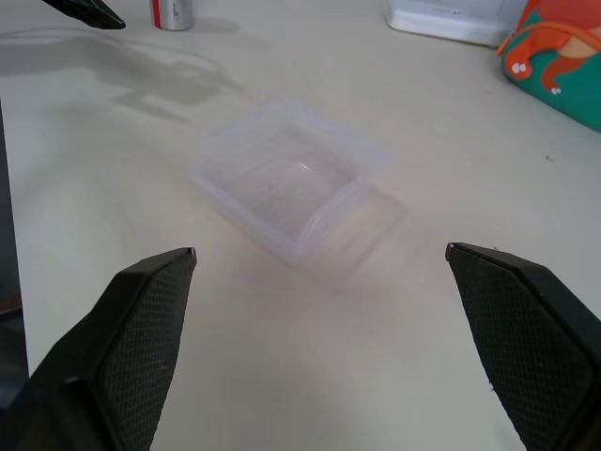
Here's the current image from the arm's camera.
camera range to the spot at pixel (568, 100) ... 46 centimetres.
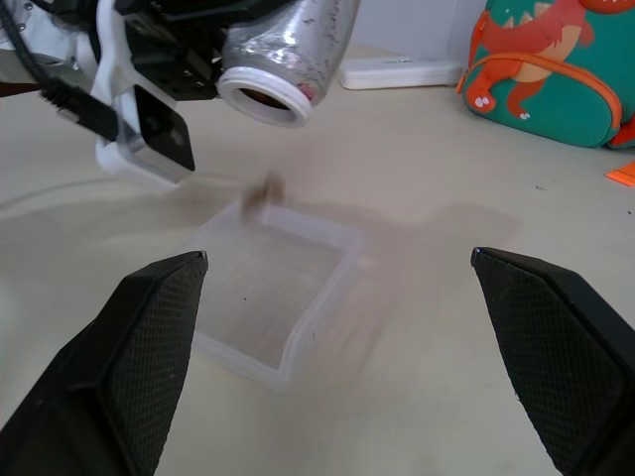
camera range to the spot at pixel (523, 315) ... 8 centimetres.
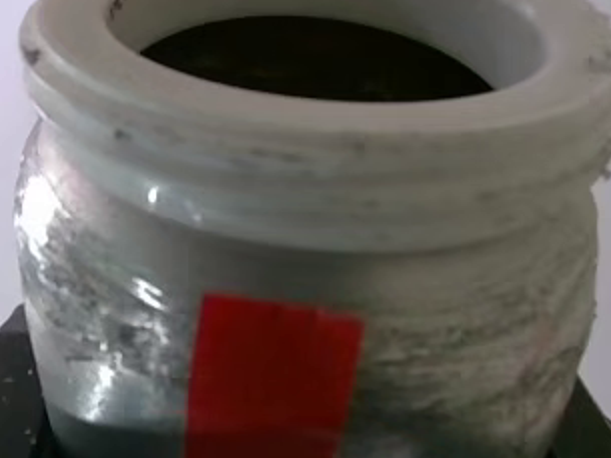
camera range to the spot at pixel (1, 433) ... 6 centimetres.
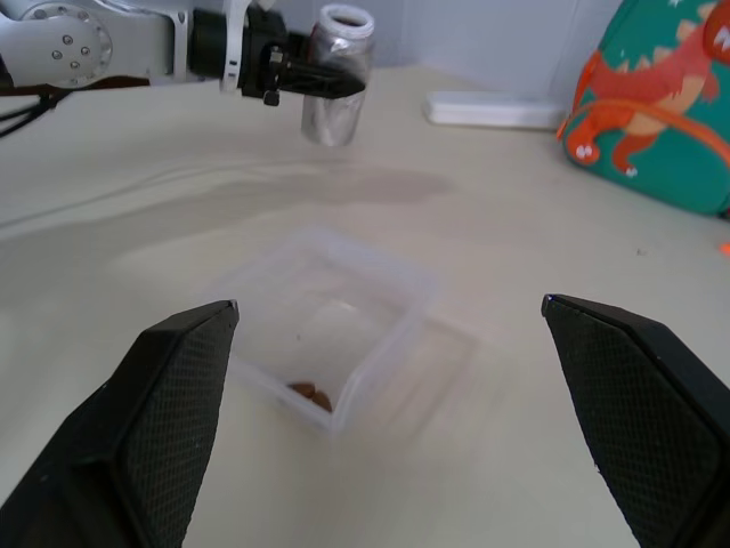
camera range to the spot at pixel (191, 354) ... 8 centimetres.
